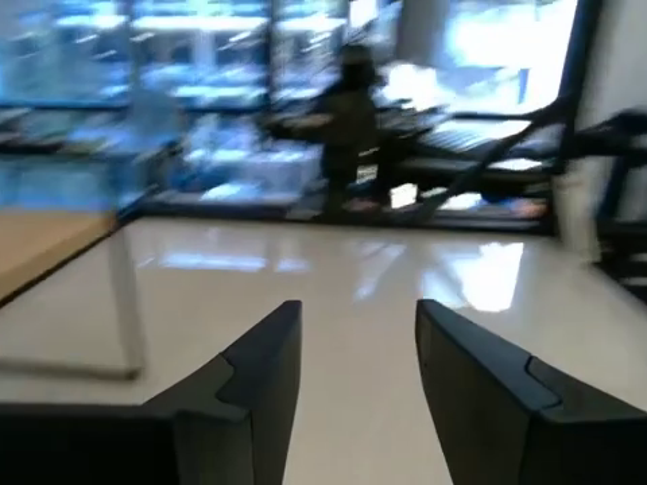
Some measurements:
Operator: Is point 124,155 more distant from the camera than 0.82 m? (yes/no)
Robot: yes
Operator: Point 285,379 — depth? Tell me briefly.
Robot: Roughly 0.08 m.
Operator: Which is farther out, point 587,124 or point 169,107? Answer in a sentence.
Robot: Point 169,107 is more distant.
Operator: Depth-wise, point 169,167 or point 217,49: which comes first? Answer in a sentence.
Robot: I'd say point 169,167.
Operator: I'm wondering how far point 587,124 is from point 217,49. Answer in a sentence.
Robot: They're about 2.68 m apart.
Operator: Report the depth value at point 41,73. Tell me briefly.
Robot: About 2.85 m.
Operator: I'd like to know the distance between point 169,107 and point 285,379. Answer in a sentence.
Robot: It comes to 3.22 m.
